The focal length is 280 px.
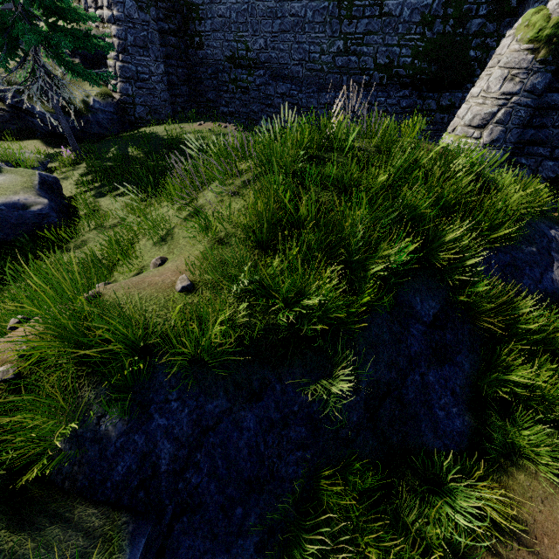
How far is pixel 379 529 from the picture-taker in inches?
150

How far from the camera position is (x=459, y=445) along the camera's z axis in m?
4.32

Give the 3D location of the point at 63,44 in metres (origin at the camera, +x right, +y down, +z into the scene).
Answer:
(-7.52, -8.16, 9.73)

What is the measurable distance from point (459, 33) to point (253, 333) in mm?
17195

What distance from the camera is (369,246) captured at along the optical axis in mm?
4410

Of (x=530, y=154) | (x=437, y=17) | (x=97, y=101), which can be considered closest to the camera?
(x=530, y=154)

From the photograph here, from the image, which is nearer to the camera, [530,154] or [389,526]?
[389,526]

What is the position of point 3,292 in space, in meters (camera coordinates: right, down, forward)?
(-6.67, 0.31, 6.77)

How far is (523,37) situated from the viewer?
31.1 ft

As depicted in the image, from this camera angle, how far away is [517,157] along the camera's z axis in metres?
10.7

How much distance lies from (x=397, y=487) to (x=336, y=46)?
1926 cm

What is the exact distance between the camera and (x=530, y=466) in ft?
13.9

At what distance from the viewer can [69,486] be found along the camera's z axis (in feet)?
9.93

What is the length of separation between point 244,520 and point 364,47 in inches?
766

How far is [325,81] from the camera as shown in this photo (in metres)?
16.4

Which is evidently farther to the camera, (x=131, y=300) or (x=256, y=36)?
(x=256, y=36)

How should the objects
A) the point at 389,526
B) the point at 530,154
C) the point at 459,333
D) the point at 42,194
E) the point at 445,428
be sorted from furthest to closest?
the point at 530,154 → the point at 42,194 → the point at 459,333 → the point at 445,428 → the point at 389,526

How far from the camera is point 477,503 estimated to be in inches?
141

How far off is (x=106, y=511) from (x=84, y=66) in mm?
23982

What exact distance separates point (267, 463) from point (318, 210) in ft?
12.9

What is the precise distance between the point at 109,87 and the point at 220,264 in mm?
19626

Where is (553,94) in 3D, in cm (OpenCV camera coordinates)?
(956, -645, 976)

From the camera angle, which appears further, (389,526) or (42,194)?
(42,194)
